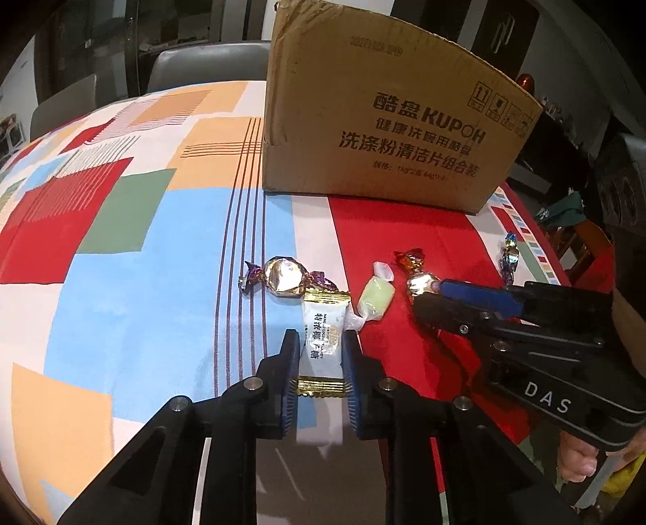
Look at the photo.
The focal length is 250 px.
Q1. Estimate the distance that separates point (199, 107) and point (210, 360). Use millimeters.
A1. About 396 mm

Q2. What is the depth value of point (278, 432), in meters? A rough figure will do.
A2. About 0.07 m

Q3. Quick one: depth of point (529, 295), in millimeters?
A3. About 114 mm

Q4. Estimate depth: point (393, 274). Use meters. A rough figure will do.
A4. About 0.16 m

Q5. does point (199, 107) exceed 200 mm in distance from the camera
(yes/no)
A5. Yes

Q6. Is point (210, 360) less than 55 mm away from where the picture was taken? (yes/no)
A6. No

